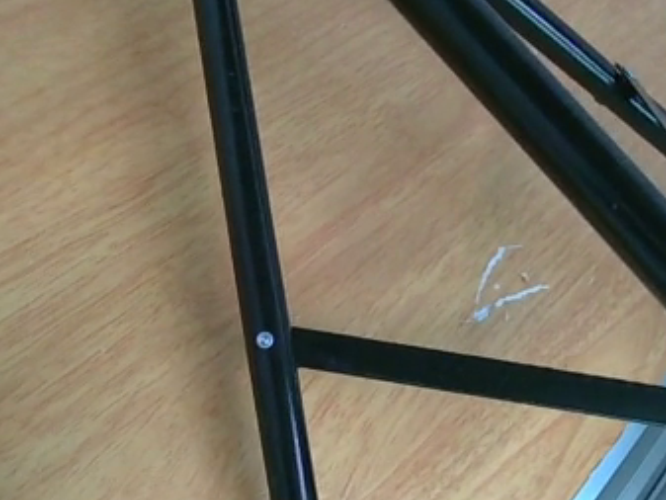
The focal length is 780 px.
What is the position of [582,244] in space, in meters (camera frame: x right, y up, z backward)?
(0.106, 0.002, -0.336)

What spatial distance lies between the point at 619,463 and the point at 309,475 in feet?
0.572

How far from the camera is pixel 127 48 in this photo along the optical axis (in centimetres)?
25.7

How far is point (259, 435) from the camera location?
211mm

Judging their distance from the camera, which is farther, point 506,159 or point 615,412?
point 506,159

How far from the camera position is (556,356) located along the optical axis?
0.304 metres

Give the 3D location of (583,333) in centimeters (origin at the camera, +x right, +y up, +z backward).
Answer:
(10.1, -3.4, -31.6)

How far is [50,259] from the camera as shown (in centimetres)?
21.7

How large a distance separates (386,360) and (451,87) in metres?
0.153

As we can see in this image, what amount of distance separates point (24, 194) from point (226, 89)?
0.065 meters

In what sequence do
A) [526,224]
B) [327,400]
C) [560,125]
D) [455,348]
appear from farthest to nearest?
[526,224], [455,348], [327,400], [560,125]

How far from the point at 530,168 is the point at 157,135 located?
0.539 feet

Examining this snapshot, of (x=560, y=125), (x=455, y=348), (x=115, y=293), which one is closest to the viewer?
(x=560, y=125)

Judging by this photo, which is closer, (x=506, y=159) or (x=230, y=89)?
(x=230, y=89)

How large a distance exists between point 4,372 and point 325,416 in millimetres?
97

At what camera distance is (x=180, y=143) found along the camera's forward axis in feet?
0.832

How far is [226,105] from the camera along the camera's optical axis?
22.4 cm

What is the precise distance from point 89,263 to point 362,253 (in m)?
0.096

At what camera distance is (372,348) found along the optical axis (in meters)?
0.218

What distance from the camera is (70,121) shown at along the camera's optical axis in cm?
23.7

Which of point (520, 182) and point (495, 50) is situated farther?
point (520, 182)

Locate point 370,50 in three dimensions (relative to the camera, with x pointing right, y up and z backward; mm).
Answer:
(14, 78, -314)

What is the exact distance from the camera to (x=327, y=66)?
299mm
